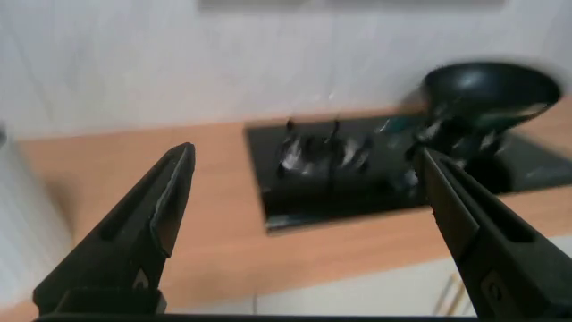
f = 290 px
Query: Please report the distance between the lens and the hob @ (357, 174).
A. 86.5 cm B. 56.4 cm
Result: B
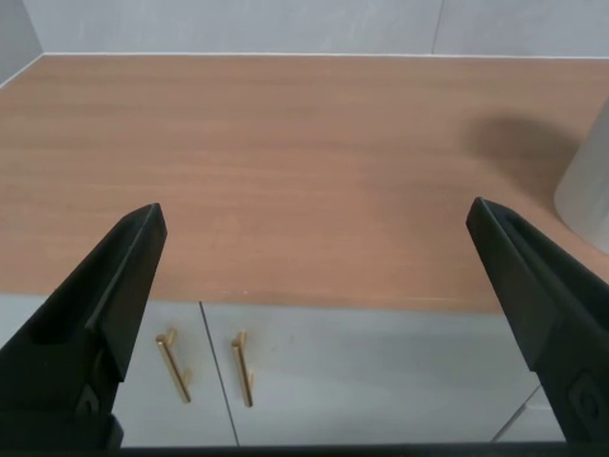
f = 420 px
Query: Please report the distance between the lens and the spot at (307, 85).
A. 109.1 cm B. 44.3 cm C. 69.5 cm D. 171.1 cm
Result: C
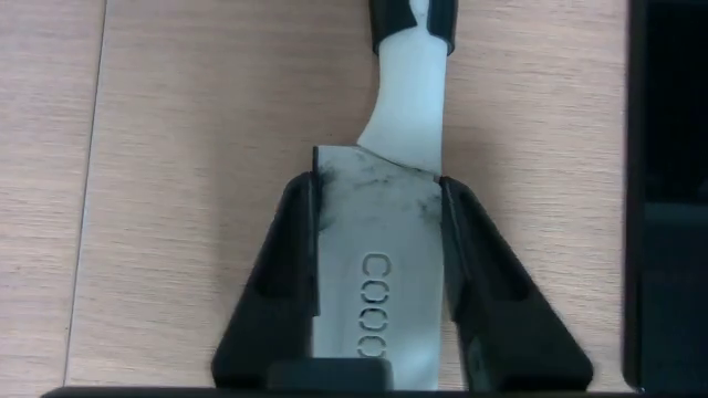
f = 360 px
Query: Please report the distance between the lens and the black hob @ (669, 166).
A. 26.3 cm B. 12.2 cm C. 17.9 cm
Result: B
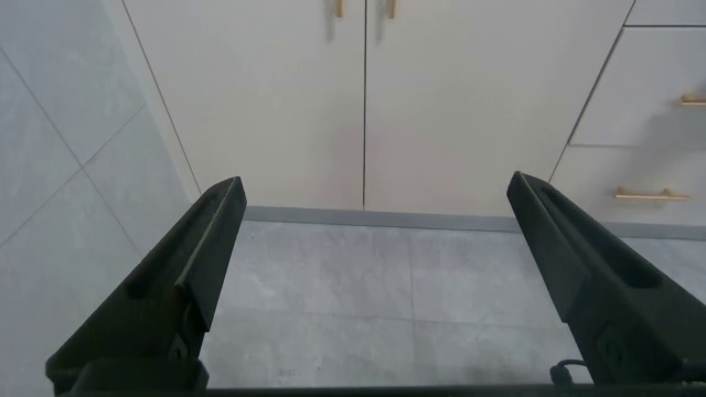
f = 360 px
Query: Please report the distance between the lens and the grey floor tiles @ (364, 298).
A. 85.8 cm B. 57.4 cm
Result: A
